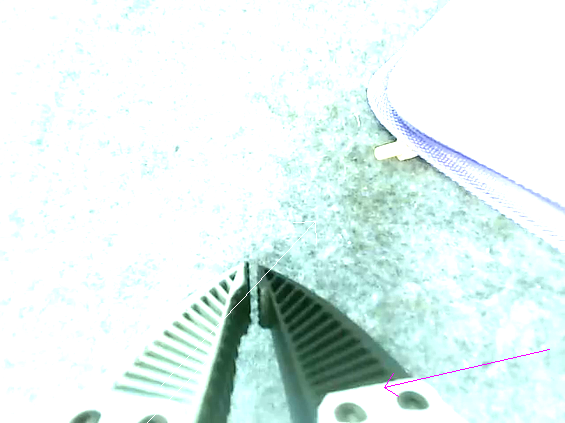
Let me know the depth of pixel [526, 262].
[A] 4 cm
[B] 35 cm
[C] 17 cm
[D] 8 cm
C
